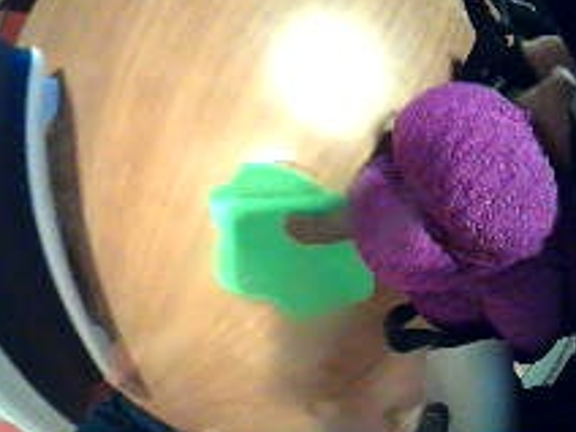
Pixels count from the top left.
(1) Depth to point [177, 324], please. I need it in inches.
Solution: 4.8
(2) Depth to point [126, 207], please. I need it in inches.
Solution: 3.9
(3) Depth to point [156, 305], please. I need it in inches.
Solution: 4.7
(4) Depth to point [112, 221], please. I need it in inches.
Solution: 4.1
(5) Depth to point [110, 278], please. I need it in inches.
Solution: 4.7
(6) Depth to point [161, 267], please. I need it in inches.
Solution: 4.3
